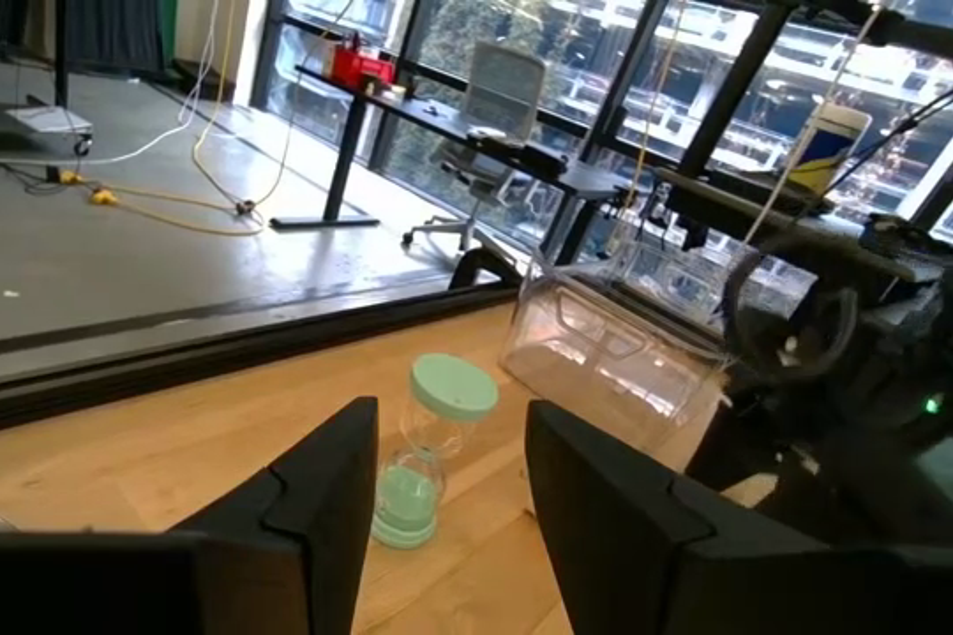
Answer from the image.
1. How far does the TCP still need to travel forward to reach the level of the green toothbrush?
Not in frame.
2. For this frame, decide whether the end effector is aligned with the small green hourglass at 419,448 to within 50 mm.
No.
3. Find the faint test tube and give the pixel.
No faint test tube in view.
